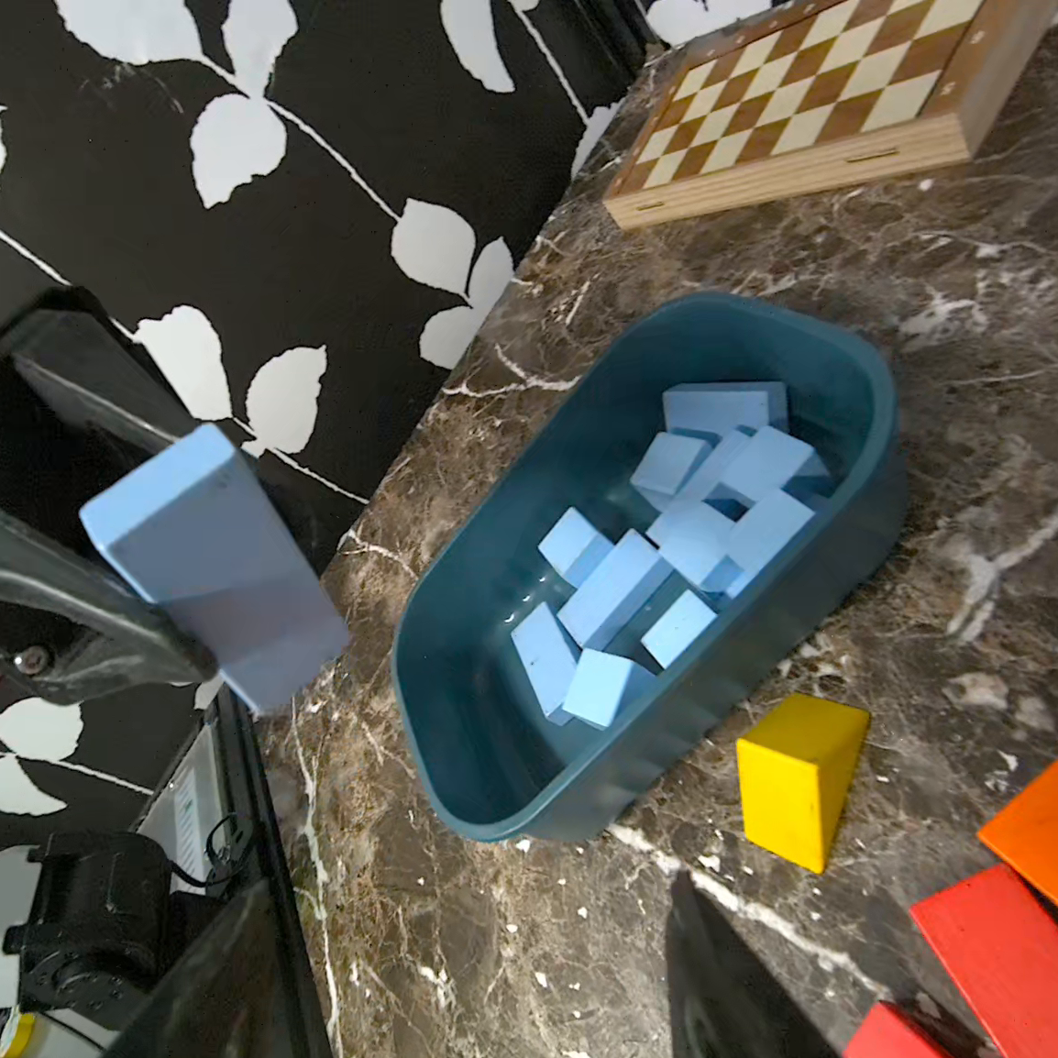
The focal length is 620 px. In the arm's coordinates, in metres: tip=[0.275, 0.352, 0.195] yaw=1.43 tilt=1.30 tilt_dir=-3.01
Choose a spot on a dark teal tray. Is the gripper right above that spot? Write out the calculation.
Dark teal tray: at (517, 773)
Where the gripper would land: (854, 1039)
Offset right in the image ≈ -0.119 m
Offset up in the image ≈ 0.114 m
Image right, in the arm's axes = (cos(yaw), sin(yaw)) = (cos(1.43), sin(1.43)) = (0.140, 0.990)
Image up, in the arm's axes = (-sin(yaw), cos(yaw)) = (-0.990, 0.140)
Move = offset right × image right + offset up × image up = -0.119 × (0.140, 0.990) + 0.114 × (-0.990, 0.140) = (-0.130, -0.102) m
Goal = tip + move = (0.275, 0.352) + (-0.130, -0.102) = (0.145, 0.250) m
Distance to move = √((-0.130)² + (-0.102)²) = 0.165 m
Lined up (within 0.02 m)? 0.165 ≥ 0.02, so no
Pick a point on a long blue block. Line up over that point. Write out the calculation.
Long blue block: at (187, 529)
Where the gripper would land: (854, 1039)
Offset right in the image ≈ -0.019 m
Offset up in the image ≈ 0.054 m
Image right, in the arm's axes = (cos(yaw), sin(yaw)) = (cos(1.43), sin(1.43)) = (0.140, 0.990)
Image up, in the arm's axes = (-sin(yaw), cos(yaw)) = (-0.990, 0.140)
Move = offset right × image right + offset up × image up = -0.019 × (0.140, 0.990) + 0.054 × (-0.990, 0.140) = (-0.056, -0.011) m
Goal = tip + move = (0.275, 0.352) + (-0.056, -0.011) = (0.219, 0.341) m
Distance to move = √((-0.056)² + (-0.011)²) = 0.057 m
Lined up to begin with (within 0.02 m)? 0.057 ≥ 0.02, so no
